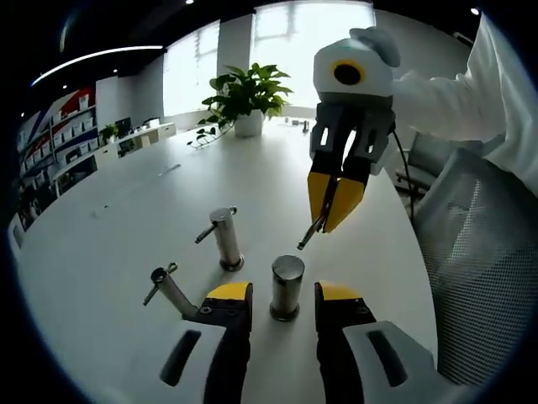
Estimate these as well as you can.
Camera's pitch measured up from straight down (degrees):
58
